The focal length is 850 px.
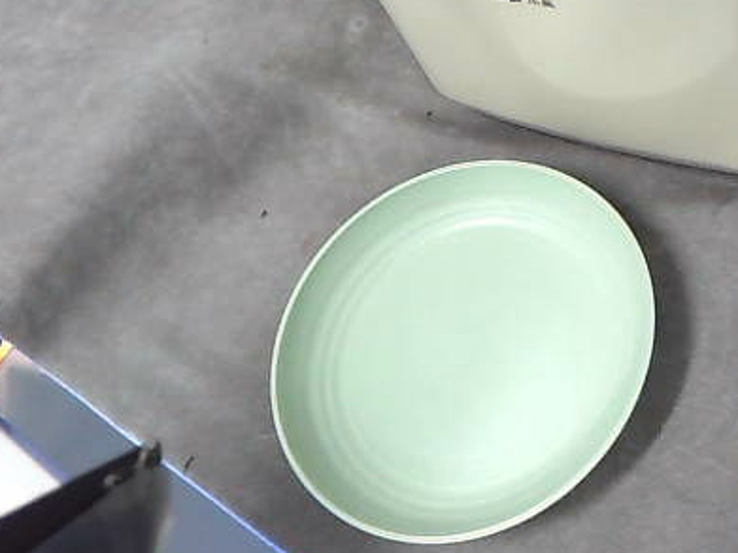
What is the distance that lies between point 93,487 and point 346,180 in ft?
1.385

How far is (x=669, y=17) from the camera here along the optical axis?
12.33 inches

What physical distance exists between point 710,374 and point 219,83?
407 millimetres

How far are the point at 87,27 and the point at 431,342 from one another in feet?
1.500

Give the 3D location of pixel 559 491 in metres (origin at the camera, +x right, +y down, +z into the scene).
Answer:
(0.079, 0.090, 0.345)

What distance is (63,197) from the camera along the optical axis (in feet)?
2.101

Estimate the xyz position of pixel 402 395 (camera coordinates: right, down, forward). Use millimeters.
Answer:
(17, 61, 432)

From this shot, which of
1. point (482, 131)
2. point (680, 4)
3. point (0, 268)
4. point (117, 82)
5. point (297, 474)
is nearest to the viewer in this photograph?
point (680, 4)

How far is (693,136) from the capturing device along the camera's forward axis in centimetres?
37.3

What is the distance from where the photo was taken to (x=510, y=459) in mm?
385

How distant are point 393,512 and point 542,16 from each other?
23.1cm

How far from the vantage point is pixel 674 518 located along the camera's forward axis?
0.344 meters

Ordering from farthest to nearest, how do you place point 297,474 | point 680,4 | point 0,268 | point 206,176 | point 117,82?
point 117,82
point 0,268
point 206,176
point 297,474
point 680,4

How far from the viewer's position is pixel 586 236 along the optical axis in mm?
412

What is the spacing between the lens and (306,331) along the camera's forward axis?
1.541 feet

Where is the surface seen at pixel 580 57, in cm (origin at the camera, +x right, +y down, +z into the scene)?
(9.2, -9.5, 36.5)

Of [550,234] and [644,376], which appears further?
[550,234]

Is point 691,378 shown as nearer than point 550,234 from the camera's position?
Yes

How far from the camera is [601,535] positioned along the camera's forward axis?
0.355 meters

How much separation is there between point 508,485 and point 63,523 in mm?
299

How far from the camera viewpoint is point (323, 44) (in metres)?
0.593

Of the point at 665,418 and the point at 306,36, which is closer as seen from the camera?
the point at 665,418

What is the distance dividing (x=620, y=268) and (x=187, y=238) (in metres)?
0.291
